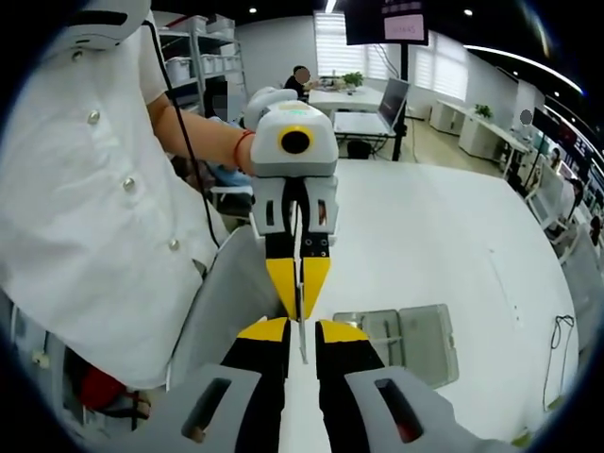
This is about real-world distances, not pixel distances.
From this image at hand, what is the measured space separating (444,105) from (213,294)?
504.7 cm

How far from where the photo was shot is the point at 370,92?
246.4cm

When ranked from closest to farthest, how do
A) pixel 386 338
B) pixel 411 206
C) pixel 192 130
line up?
1. pixel 192 130
2. pixel 386 338
3. pixel 411 206

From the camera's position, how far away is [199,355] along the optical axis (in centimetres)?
20.6

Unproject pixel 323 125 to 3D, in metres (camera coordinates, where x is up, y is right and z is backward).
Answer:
(0.081, 0.016, -0.139)

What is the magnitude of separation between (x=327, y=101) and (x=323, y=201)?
2.072m

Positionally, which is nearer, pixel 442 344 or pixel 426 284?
pixel 442 344

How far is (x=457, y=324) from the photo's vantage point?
293 millimetres

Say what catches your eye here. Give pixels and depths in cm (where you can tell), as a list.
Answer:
- divider [302,352]
- box [408,336]: 27.9 cm

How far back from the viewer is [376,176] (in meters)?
0.673

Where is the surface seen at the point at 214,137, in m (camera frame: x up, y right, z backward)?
(0.134, -0.126, -0.244)

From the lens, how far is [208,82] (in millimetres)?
1441

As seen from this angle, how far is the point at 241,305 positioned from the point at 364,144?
2345 millimetres

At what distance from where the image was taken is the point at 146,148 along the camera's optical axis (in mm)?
167

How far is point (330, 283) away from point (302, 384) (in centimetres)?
21.2

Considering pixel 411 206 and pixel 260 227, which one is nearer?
pixel 260 227

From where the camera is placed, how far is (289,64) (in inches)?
121.64

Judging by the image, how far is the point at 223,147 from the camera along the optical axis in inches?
9.73
